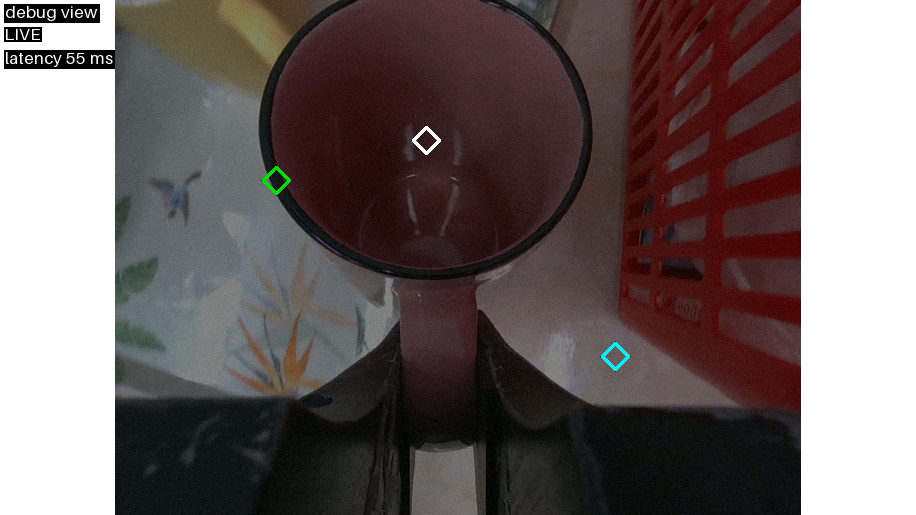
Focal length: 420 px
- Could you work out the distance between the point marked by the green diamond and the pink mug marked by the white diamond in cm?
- 7.4 cm
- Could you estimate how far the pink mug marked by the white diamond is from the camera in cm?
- 16.0 cm
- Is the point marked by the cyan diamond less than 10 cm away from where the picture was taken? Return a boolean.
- false
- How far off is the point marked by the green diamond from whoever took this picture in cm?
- 9.8 cm
